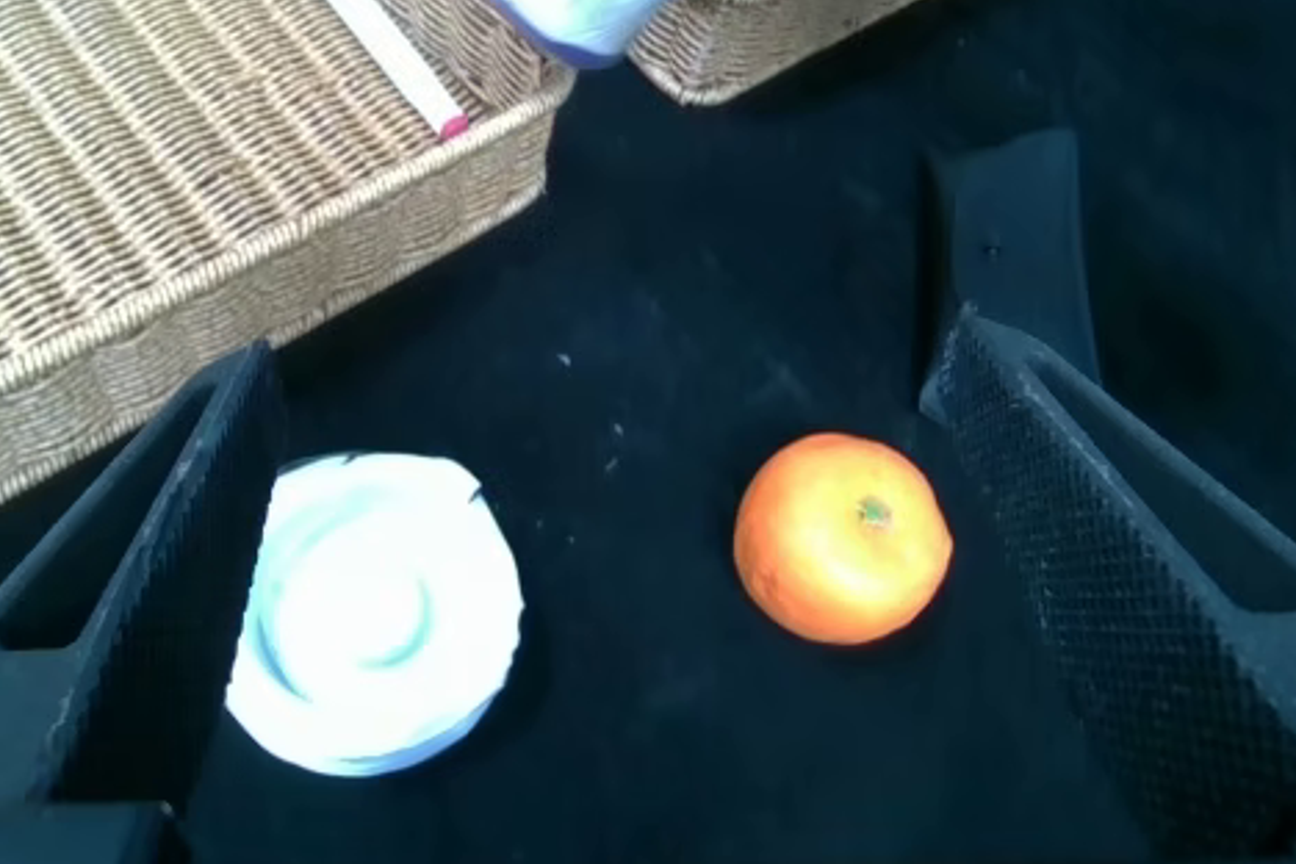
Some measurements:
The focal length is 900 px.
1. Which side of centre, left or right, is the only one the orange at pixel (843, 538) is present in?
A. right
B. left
A.
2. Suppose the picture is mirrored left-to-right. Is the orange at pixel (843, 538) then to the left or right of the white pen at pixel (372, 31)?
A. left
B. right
A.
